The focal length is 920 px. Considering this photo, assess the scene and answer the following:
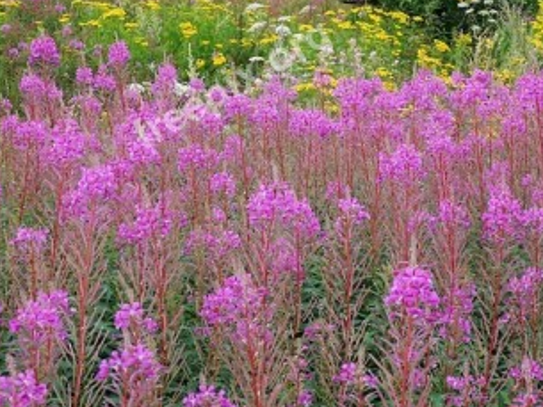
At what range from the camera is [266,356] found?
2193mm

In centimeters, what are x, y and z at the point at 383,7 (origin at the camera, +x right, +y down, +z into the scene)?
(125, -218, 1008)

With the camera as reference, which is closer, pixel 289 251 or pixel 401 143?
pixel 289 251

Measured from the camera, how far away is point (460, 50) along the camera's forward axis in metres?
8.97

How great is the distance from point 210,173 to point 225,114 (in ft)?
2.79

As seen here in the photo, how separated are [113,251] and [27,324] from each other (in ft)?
4.31

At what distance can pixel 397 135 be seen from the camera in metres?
4.15

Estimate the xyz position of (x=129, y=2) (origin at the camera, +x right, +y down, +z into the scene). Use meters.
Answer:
(-1.63, -2.31, 10.41)

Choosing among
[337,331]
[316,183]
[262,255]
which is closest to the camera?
[262,255]

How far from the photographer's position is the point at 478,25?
9812mm

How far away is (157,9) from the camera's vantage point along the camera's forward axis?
9.85 metres

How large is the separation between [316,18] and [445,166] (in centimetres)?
798

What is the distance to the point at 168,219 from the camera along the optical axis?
2951mm

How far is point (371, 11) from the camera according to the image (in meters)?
9.85

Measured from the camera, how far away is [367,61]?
848 cm

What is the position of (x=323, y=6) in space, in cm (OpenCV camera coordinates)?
(65, -250, 1148)

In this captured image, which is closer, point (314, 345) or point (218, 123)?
point (314, 345)

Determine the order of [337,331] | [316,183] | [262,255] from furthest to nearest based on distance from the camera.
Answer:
[316,183]
[337,331]
[262,255]

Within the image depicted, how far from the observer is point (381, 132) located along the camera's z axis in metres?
3.75

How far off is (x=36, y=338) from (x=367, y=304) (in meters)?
1.31

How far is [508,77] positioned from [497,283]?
413 centimetres

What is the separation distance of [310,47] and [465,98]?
456cm
